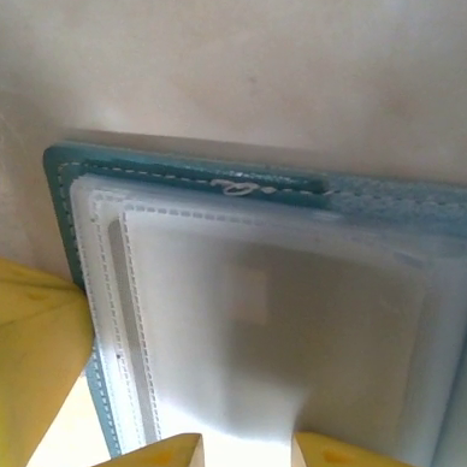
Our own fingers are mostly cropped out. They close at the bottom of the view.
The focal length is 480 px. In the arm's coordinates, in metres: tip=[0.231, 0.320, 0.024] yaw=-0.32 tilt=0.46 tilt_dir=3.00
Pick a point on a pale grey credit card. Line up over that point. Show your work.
Pale grey credit card: pixel (318, 307)
Where the gripper would land: (265, 425)
Offset right in the picture ≈ 0.009 m
Offset up in the picture ≈ 0.031 m
Picture right, in the arm's axes = (cos(yaw), sin(yaw)) = (cos(-0.32), sin(-0.32)) = (0.949, -0.315)
Picture up, in the arm's axes = (-sin(yaw), cos(yaw)) = (0.315, 0.949)
Move = offset right × picture right + offset up × picture up = 0.009 × (0.949, -0.315) + 0.031 × (0.315, 0.949) = (0.018, 0.027) m
New position = tip + move = (0.231, 0.320) + (0.018, 0.027) = (0.249, 0.347) m
Distance to move = √(0.018² + 0.027²) = 0.032 m
Already lined up (within 0.02 m)? 0.032 ≥ 0.02, so no
